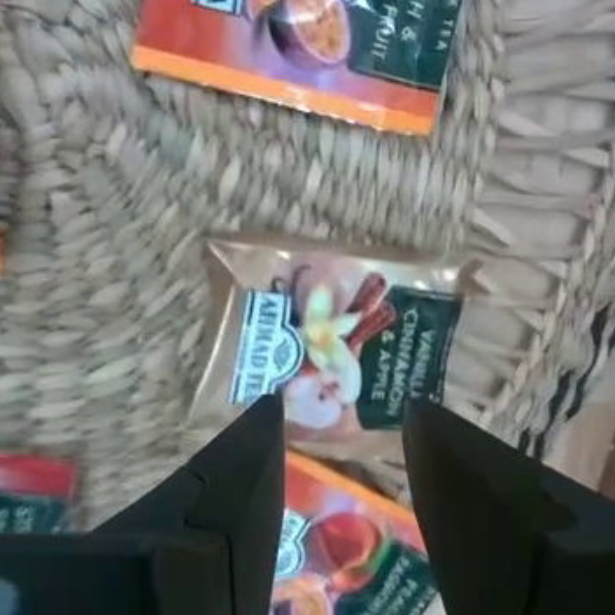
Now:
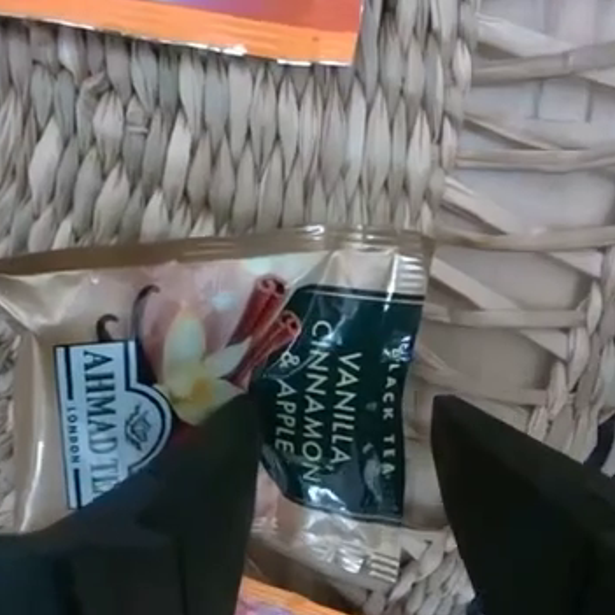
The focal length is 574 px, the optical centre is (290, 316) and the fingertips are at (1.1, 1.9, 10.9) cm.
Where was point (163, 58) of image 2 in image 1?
[311, 122]
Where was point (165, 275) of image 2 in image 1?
[314, 259]
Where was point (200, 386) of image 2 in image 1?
[325, 337]
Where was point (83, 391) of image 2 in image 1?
[256, 321]
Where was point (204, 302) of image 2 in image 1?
[335, 281]
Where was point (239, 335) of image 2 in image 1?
[353, 307]
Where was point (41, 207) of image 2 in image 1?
[222, 208]
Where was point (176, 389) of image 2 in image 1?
[310, 334]
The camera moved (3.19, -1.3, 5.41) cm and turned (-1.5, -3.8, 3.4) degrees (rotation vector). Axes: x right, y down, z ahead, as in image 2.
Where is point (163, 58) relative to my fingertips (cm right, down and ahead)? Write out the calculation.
Match in image 1: (311, 122)
Lens distortion: small
Corrected for the turn = (311, 122) rotated by (1.5, 3.8, -3.4) degrees = (337, 102)
Disparity in x = 337 - 163 = 174 px
Pixels from centre = 337 - 290 = 47 px
Depth = (focal length × move right - pixels from centre × move ahead) / disparity = (574 × 3.19 - 47 × 5.41) / 174 = (1831.06 - 254.27) / 174 = 1576.79 / 174 = 9.1 cm
Right of the camera = (x - centre x) × depth / focal length = (163 - 290) × 9.1 / 574 = -2.0 cm
Down from the camera = (y - centre y) × depth / focal length = (58 - 316) × 9.1 / 574 = -4.1 cm
Offset = (right, down, depth) - fingertips = (-2.0, -4.1, 9.1) - (1.1, 1.9, 10.9) = (-3.1, -6.0, -1.8) cm
Is that point where the fingertips would close? no
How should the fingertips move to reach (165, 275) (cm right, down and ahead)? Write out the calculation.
Match in image 1: (314, 259)
Lens distortion: small
Corrected for the turn = (314, 259) rotated by (1.5, 3.8, -3.4) degrees = (348, 241)
Disparity in x = 348 - 165 = 183 px
Pixels from centre = 348 - 290 = 58 px
Depth = (focal length × move right - pixels from centre × move ahead) / disparity = (574 × 3.19 - 58 × 5.41) / 183 = (1831.06 - 313.78) / 183 = 1517.28 / 183 = 8.3 cm
Right of the camera = (x - centre x) × depth / focal length = (165 - 290) × 8.3 / 574 = -1.8 cm
Down from the camera = (y - centre y) × depth / focal length = (275 - 316) × 8.3 / 574 = -0.6 cm
Offset = (right, down, depth) - fingertips = (-1.8, -0.6, 8.3) - (1.1, 1.9, 10.9) = (-2.9, -2.5, -2.6) cm
Is that point where the fingertips would close? no
